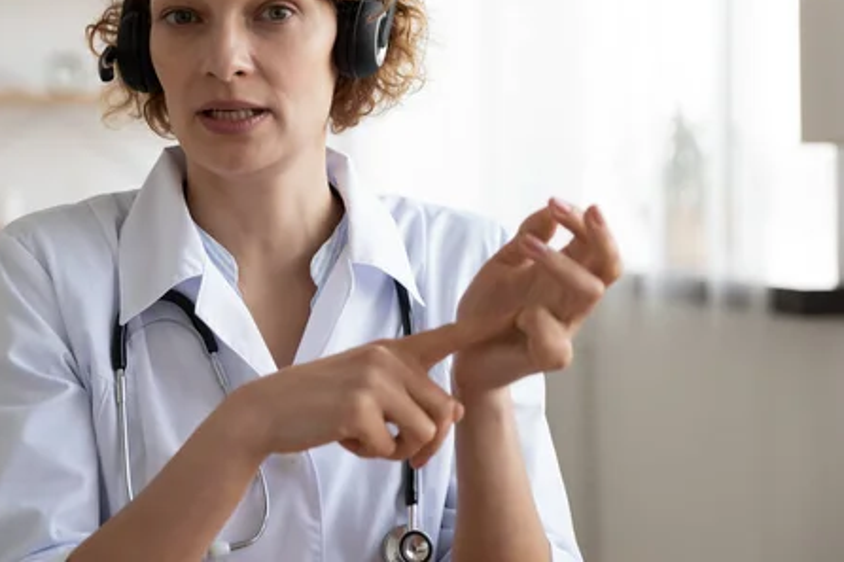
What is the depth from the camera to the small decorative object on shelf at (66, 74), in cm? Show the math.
Edges: (46, 75), (91, 75)
Actual size across the line of sight ≈ 14.2 cm
Apparent size = 91 - 46 = 45 px
Focal length ≈ 1490 px
Distance = focal length × actual size / apparent size = 1490 × 14.2 / 45 = 470.2 cm
